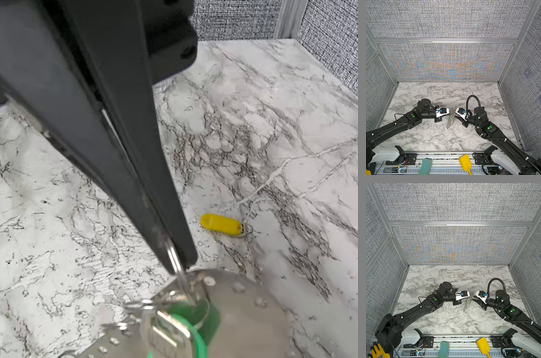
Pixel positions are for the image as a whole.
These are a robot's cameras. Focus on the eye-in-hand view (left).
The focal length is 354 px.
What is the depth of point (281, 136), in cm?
54.7
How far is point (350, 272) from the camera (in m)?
0.40
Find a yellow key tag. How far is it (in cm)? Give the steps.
Position in the image: (222, 225)
Opposite edges: (200, 219), (244, 230)
Size in the image = sqrt((244 - 200)^2 + (230 - 219)^2) = 45 px
Real size: about 5.2 cm
Depth = focal length * real size / size in the image = 354 * 5.2 / 45 = 40.9 cm
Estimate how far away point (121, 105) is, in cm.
9.6
